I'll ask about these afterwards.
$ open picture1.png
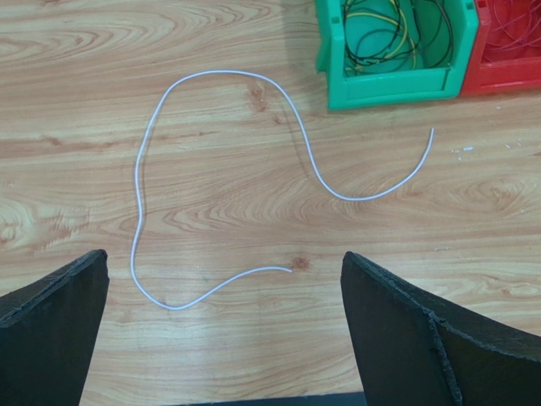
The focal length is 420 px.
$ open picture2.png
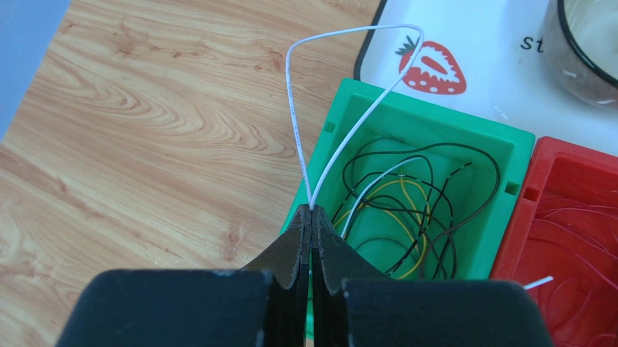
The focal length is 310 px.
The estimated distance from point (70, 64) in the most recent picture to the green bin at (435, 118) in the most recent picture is 0.41 m.
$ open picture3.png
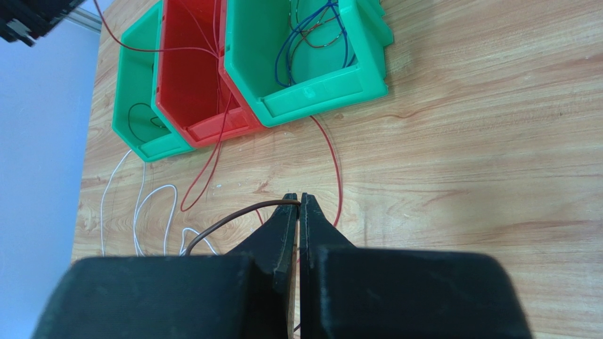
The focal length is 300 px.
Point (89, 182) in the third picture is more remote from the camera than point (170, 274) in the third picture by 0.63 m.
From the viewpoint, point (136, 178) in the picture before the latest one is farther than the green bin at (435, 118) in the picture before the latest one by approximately 0.13 m.
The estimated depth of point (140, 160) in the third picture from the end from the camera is 0.40 m.
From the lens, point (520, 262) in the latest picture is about 0.18 m away.
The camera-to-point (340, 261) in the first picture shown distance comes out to 0.40 m.
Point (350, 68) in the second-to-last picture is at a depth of 0.29 m.
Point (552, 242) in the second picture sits 0.23 m from the camera.
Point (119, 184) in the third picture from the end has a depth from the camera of 0.40 m.
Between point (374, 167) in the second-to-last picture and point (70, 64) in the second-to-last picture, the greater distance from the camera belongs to point (70, 64) in the second-to-last picture.
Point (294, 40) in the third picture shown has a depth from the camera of 0.32 m.
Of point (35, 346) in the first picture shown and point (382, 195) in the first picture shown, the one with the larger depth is point (382, 195) in the first picture shown.
